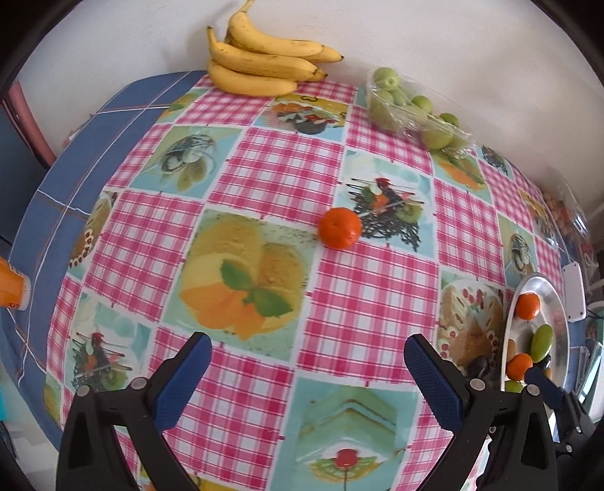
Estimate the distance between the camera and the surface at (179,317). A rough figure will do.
0.17 m
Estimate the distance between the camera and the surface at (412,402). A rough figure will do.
0.17 m
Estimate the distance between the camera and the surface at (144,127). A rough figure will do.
0.25 m
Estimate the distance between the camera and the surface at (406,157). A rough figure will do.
0.26 m
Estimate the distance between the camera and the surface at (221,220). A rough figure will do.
0.21 m
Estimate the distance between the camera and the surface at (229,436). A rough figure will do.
0.14 m
